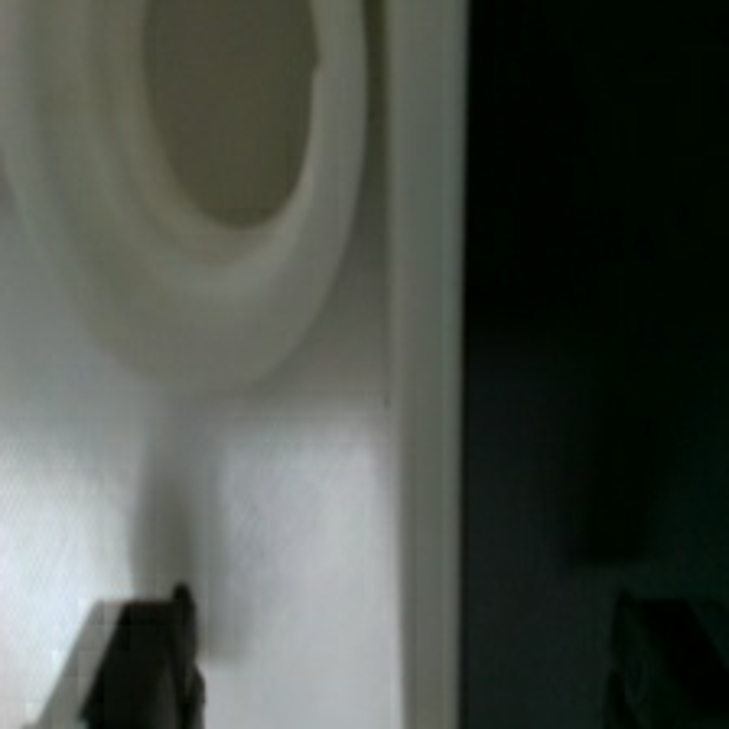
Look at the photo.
The camera depth at the spot at 216,486 is 0.095 metres.
The camera depth at the smooth round socket at 229,131 is 0.083 metres.
The range from the camera to the spot at 304,545 is 0.098 metres.
The estimated depth of the spot at 681,545 from the camera is 0.101 metres.
In camera coordinates, the spot at 632,330 has a depth of 0.092 metres.
In this image, the depth of the spot at 154,73 is roughly 0.080 metres.
The camera depth at the spot at 187,128 is 0.082 metres.
